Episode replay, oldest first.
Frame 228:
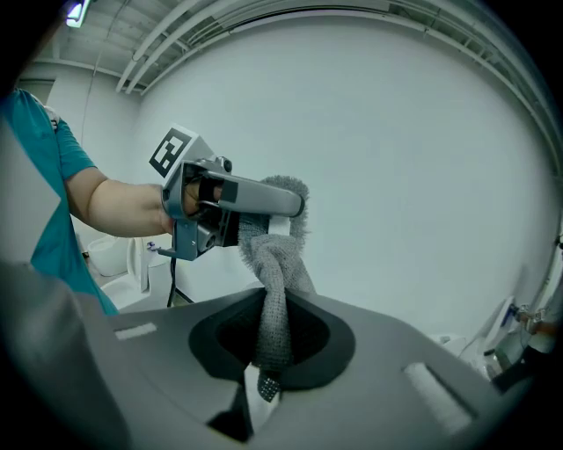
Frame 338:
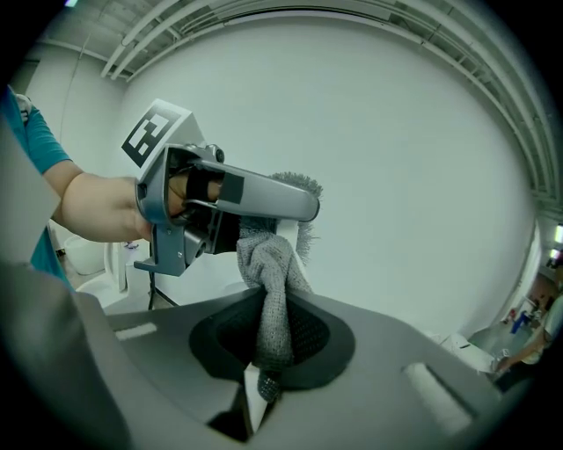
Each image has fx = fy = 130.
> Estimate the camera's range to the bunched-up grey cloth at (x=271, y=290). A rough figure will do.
around 9 cm
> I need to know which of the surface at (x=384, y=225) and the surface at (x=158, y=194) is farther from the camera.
the surface at (x=384, y=225)
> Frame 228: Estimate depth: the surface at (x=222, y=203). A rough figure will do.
around 12 cm
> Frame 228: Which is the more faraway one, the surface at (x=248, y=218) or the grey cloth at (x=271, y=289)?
the surface at (x=248, y=218)
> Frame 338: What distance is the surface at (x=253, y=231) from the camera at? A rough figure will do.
around 12 cm
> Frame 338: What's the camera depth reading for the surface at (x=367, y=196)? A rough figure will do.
around 49 cm
